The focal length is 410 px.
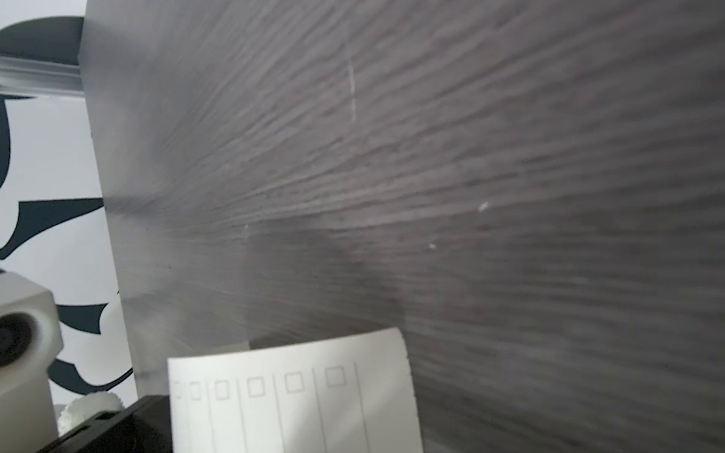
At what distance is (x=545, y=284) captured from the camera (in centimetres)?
6.5

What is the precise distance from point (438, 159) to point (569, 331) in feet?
0.12

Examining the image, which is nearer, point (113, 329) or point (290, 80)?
point (290, 80)

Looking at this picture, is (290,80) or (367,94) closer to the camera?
(367,94)

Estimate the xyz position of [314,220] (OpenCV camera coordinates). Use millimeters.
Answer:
(-14, -1, 120)

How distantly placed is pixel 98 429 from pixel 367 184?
16.7 cm

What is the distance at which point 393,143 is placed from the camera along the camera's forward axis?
9.0cm

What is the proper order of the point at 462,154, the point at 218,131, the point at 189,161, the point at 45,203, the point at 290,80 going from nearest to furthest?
1. the point at 462,154
2. the point at 290,80
3. the point at 218,131
4. the point at 189,161
5. the point at 45,203

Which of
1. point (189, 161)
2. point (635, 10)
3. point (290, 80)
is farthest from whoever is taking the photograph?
point (189, 161)

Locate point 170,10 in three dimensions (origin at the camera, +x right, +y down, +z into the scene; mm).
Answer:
(-93, -96, 213)

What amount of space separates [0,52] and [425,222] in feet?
2.09

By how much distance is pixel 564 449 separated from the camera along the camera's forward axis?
63mm

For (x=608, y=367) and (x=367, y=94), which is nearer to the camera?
(x=608, y=367)

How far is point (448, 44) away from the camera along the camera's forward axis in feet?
0.25

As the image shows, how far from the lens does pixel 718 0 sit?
0.157ft

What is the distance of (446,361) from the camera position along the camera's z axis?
0.272ft

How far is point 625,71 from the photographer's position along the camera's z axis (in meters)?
0.06

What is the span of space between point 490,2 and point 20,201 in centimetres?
68.0

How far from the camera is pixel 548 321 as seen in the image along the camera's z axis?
65mm

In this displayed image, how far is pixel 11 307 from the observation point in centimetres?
12.7

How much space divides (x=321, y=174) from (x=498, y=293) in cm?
6.0

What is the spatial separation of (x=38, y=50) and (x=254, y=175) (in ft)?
1.75

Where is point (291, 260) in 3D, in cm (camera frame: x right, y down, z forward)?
(-2.3, 1.1, 13.3)
